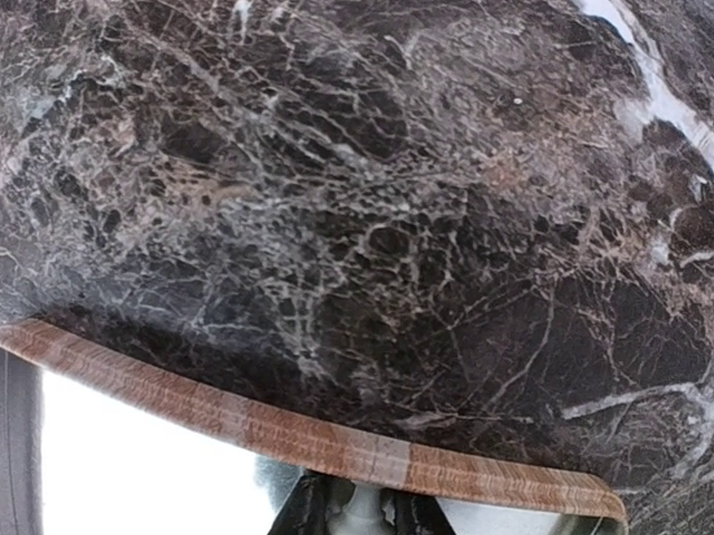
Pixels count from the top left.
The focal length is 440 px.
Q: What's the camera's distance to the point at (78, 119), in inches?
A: 3.5
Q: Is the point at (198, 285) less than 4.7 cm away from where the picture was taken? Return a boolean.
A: False
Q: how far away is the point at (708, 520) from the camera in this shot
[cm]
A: 9.6
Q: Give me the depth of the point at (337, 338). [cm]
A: 9.2
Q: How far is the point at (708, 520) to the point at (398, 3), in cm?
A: 17.6
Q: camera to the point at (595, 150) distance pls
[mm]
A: 88
